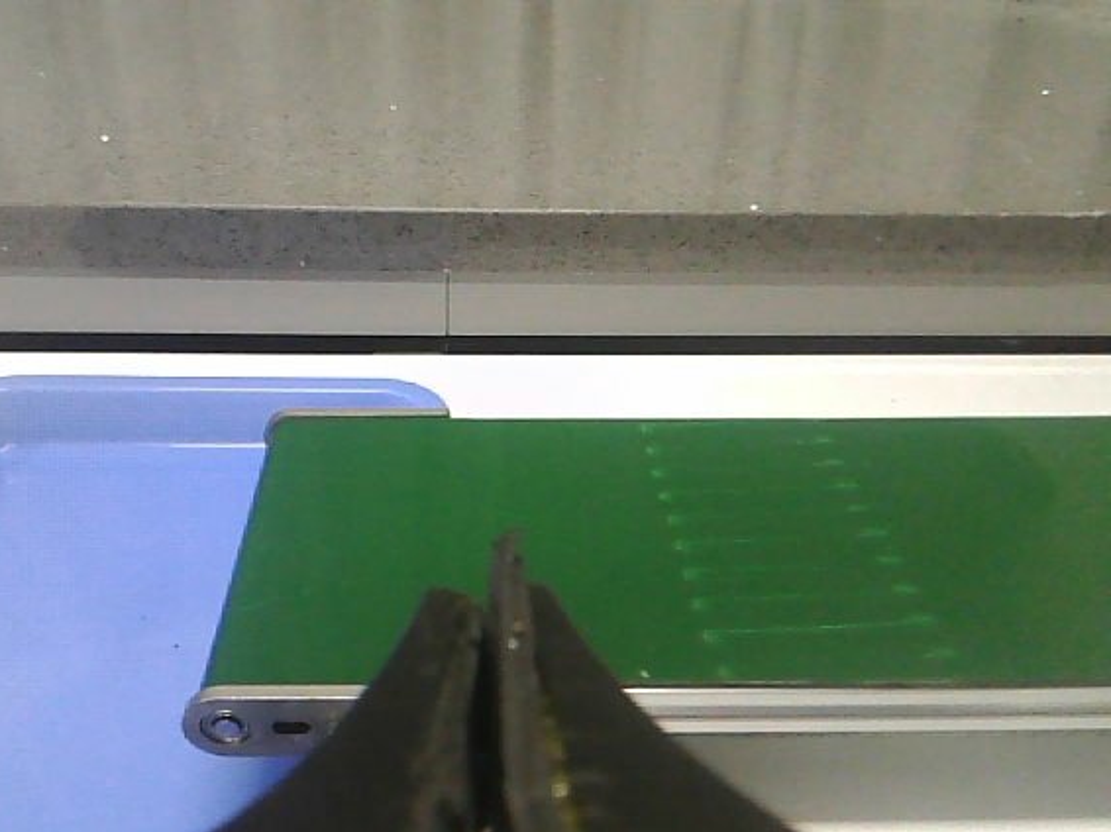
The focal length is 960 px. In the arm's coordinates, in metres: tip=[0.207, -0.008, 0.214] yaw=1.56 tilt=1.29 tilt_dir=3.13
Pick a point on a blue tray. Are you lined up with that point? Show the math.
Blue tray: pixel (48, 528)
Going straight down, the gripper lands: below the picture
Offset right in the picture ~ -0.189 m
Offset up in the picture ~ 0.264 m
Picture right, in the arm's axes = (cos(yaw), sin(yaw)) = (cos(1.56), sin(1.56)) = (0.011, 1.000)
Picture up, in the arm's axes = (-sin(yaw), cos(yaw)) = (-1.000, 0.011)
Move = offset right * picture right + offset up * picture up = -0.189 * (0.011, 1.000) + 0.264 * (-1.000, 0.011) = (-0.266, -0.186) m
Target = tip + move = (0.207, -0.008) + (-0.266, -0.186) = (-0.059, -0.194) m
Length of the move = sqrt((-0.266)**2 + (-0.186)**2) = 0.325 m
Lined up (within 0.02 m)? 0.325 >= 0.02, so no
